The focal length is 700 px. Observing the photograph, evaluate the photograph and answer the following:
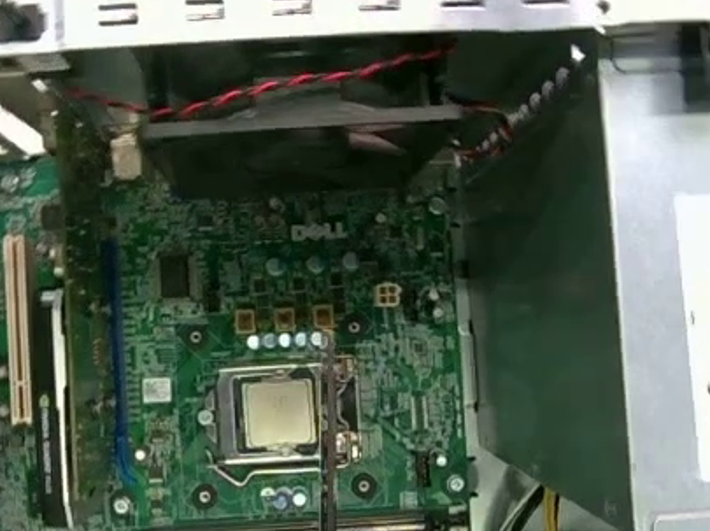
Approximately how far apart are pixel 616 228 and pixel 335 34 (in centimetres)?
9.4

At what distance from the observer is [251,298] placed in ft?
1.075

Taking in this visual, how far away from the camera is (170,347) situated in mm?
321

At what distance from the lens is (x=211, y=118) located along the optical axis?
0.189 m

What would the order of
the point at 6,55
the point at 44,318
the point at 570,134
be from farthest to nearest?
the point at 44,318 → the point at 570,134 → the point at 6,55

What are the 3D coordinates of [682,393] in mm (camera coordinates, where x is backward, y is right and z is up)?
(-198, 90, -36)

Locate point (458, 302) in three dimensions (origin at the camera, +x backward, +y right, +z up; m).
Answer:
(-0.344, 0.050, -0.018)

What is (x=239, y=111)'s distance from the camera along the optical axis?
190 mm

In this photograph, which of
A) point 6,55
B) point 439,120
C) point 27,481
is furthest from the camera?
point 27,481

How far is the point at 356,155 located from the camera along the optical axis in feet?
0.836

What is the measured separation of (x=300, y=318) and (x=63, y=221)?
4.75 inches

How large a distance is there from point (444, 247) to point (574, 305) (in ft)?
0.387

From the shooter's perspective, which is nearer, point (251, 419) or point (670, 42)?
point (670, 42)

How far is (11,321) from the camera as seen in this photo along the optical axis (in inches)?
11.86

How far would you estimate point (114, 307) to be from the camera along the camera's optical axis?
309mm

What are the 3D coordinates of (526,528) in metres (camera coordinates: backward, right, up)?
(-0.341, 0.084, -0.129)

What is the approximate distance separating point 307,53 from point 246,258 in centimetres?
15.6

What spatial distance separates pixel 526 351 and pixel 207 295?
0.477 feet

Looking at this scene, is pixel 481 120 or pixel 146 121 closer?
pixel 146 121

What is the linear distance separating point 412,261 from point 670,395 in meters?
0.158

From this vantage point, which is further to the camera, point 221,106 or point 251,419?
point 251,419

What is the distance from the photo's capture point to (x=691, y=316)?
201 millimetres

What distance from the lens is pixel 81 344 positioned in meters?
0.260
